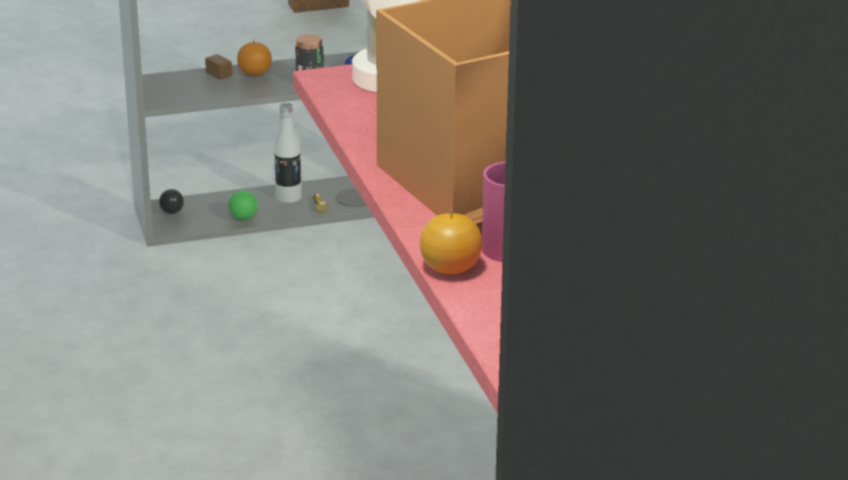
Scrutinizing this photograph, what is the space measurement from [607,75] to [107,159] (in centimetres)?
290.8

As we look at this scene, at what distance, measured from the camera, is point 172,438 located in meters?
3.565

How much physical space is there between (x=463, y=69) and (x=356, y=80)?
0.486m

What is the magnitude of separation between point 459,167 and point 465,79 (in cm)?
11.6

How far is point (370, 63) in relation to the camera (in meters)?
2.718

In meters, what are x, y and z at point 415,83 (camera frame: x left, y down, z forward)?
(0.011, -0.194, 2.356)

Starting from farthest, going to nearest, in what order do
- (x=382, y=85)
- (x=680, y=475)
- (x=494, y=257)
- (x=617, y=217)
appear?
(x=382, y=85), (x=494, y=257), (x=680, y=475), (x=617, y=217)

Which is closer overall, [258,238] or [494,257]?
[494,257]

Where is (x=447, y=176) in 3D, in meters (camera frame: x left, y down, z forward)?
(-0.029, -0.078, 2.338)

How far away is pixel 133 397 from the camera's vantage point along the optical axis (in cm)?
368.5

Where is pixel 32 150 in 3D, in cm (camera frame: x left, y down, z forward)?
(95.3, -21.8, 463.1)

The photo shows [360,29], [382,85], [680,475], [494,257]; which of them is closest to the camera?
[680,475]

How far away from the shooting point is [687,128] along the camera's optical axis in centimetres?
189.8

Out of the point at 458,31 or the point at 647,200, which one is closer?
the point at 647,200

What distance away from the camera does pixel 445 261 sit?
2.224m

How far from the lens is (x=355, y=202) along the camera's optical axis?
436.5cm

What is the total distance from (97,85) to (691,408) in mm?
3172

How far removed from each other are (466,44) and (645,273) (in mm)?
625

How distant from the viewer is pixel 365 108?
105.02 inches

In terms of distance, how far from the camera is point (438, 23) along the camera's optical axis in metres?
2.455

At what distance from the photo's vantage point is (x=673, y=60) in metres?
1.856

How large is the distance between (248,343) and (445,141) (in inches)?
63.83

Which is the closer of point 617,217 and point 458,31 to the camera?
point 617,217
